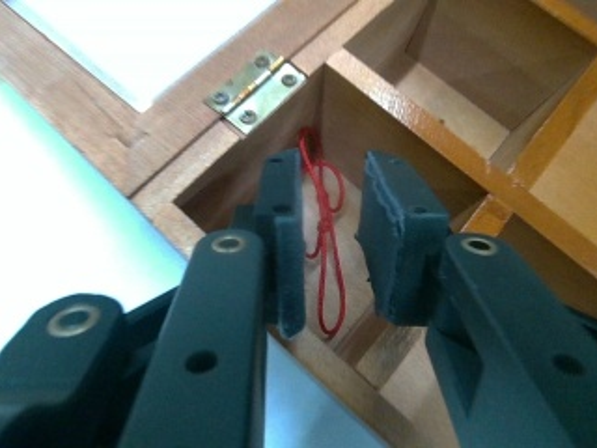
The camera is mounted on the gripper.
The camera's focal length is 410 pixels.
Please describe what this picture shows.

A dark gripper is positioned over a compartmented wooden box, with a looped red cord lying in one compartment and a metal hinge attached near its edge.

Figure out the depth difference between the spot at pixel (456, 112) and the closer spot at pixel (459, 196)

2.2 inches

How far away from the viewer does the spot at pixel (116, 148) sit?

4.0 inches

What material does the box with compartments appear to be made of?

It appears to be wood.

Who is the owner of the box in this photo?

The owner cannot be determined from the photo.

The spot at pixel (521, 122): how much farther than the spot at pixel (228, 86)?

2.0 inches

Give me the depth of the brass hinge at (254, 88).

4.2 inches

